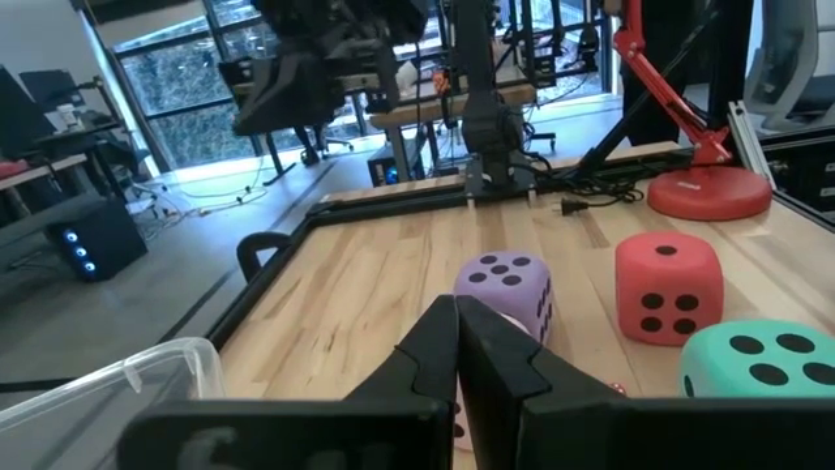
What is the depth value of the violet-blue die at pixel (x=505, y=278)? Report lengths in centimeters. No need to be exact. Digits only.
Answer:
38
The violet-blue die at pixel (x=505, y=278) is on the left or the right of the end effector?
Answer:
right
